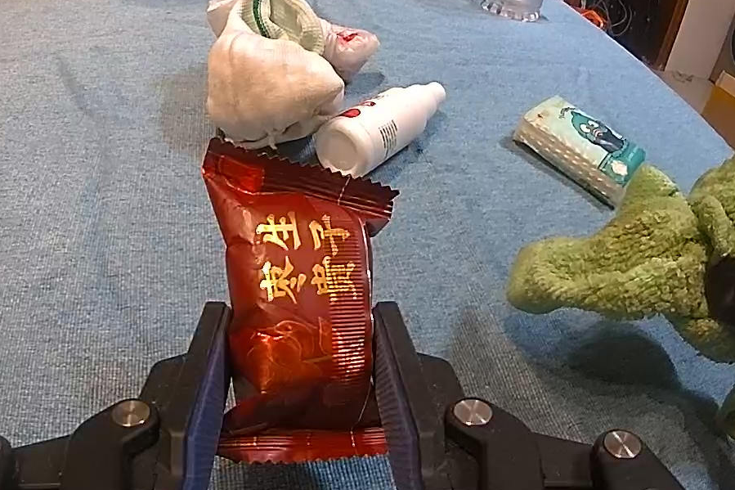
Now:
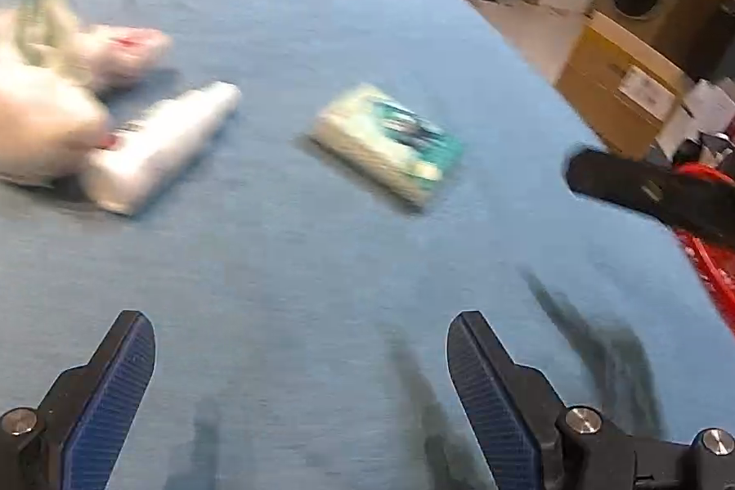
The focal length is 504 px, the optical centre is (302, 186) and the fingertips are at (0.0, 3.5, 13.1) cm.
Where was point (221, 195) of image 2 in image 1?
[440, 176]
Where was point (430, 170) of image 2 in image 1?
[622, 169]
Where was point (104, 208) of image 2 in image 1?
[334, 171]
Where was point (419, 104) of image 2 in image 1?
[602, 118]
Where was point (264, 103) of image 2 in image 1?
[465, 109]
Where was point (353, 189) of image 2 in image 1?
[555, 183]
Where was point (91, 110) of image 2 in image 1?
[337, 78]
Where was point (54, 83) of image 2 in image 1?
[299, 51]
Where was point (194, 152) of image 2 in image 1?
[412, 137]
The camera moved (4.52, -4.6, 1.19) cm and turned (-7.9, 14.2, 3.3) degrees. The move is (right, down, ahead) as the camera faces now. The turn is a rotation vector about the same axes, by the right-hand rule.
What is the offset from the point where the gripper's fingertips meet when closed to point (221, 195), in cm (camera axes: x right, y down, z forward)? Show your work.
Same point in image 1: (440, 176)
Lens distortion: small
Corrected for the turn = (440, 176) rotated by (7.9, -14.2, -3.3) degrees = (310, 103)
Disparity in y = 103 - 195 = -92 px
Pixels from centre = 103 - 186 = -83 px
Depth = (focal length · move down - pixels from centre · move ahead) / disparity = (504 · (-4.6) - (-83) · 1.19) / (-92) = (-2318.4 - (-98.77)) / (-92) = -2219.63 / (-92) = 24.1 cm
Right of the camera = (x - centre x) · depth / focal length = (221 - 302) · 24.1 / 504 = -3.9 cm
Down from the camera = (y - centre y) · depth / focal length = (195 - 186) · 24.1 / 504 = 0.4 cm
Offset = (right, down, depth) - fingertips = (-3.9, 0.4, 24.1) - (0.0, 3.5, 13.1) = (-3.9, -3.1, 11.0) cm
If I closed now, would that point be between the fingertips? no
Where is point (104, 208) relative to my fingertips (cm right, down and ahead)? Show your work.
Same point in image 1: (334, 171)
Lens distortion: small
Corrected for the turn = (334, 171) rotated by (7.9, -14.2, -3.3) degrees = (204, 101)
Disparity in y = 101 - 208 = -107 px
Pixels from centre = 101 - 186 = -85 px
Depth = (focal length · move down - pixels from centre · move ahead) / disparity = (504 · (-4.6) - (-85) · 1.19) / (-107) = (-2318.4 - (-101.15)) / (-107) = -2217.25 / (-107) = 20.7 cm
Right of the camera ≈ -8.6 cm
Down from the camera ≈ 0.9 cm
Offset = (right, down, depth) - fingertips = (-8.6, 0.9, 20.7) - (0.0, 3.5, 13.1) = (-8.6, -2.6, 7.6) cm
If I closed now, would that point be between the fingertips? no
